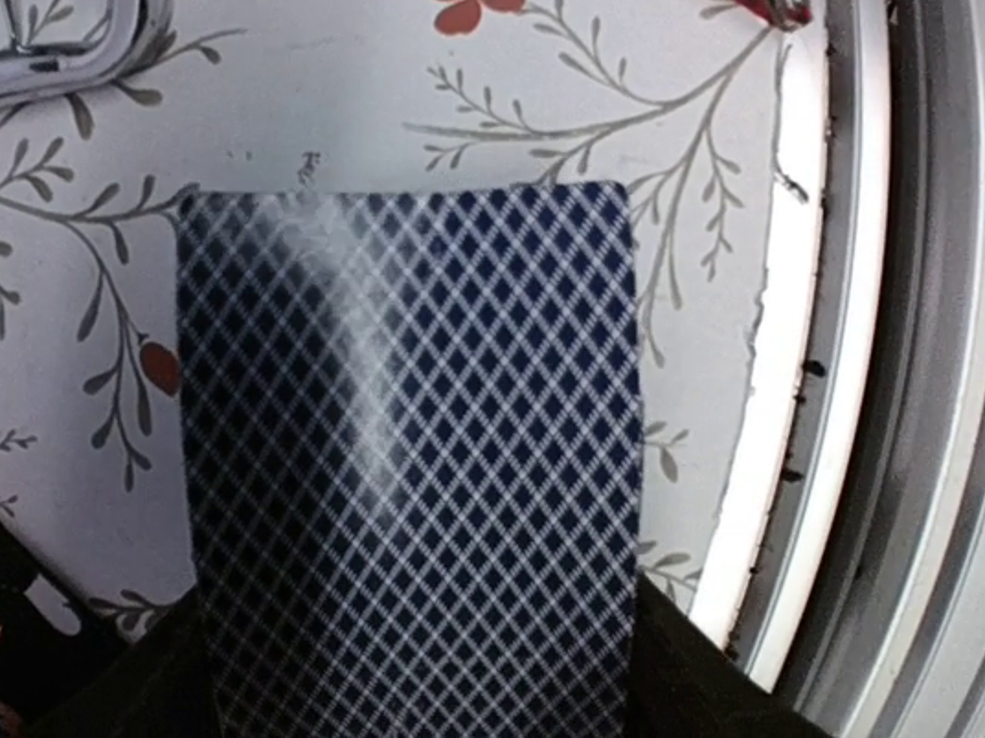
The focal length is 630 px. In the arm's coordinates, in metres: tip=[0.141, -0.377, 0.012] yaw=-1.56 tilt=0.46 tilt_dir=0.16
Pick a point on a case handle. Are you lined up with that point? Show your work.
Case handle: at (21, 72)
Spot straight below the gripper: (425, 605)
Error right in the picture ≈ -0.077 m
Error up in the picture ≈ 0.095 m
Picture right, in the arm's axes = (cos(yaw), sin(yaw)) = (cos(-1.56), sin(-1.56)) = (0.011, -1.000)
Picture up, in the arm's axes = (-sin(yaw), cos(yaw)) = (1.000, 0.011)
Move = error right × picture right + error up × picture up = -0.077 × (0.011, -1.000) + 0.095 × (1.000, 0.011) = (0.094, 0.078) m
New position = tip + move = (0.141, -0.377) + (0.094, 0.078) = (0.235, -0.299) m
Distance to move = √(0.094² + 0.078²) = 0.122 m
Lined up (within 0.02 m)? 0.122 ≥ 0.02, so no
